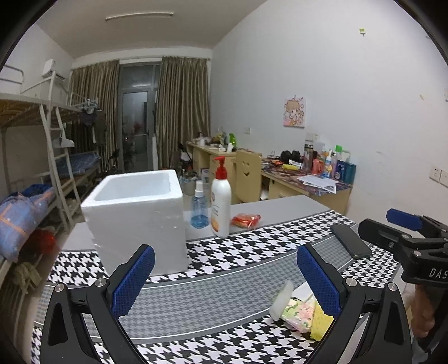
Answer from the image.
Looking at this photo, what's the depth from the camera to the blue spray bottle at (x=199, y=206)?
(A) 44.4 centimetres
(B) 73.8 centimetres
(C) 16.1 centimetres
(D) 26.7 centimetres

(A)

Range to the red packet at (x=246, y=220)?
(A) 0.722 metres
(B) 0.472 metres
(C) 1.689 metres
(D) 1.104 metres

(B)

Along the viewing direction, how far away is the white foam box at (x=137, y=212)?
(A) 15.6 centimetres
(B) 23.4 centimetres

(B)

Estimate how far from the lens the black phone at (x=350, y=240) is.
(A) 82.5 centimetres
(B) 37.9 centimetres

(B)

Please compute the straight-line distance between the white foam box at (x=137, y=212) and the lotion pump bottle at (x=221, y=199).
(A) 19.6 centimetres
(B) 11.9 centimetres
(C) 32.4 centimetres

(A)

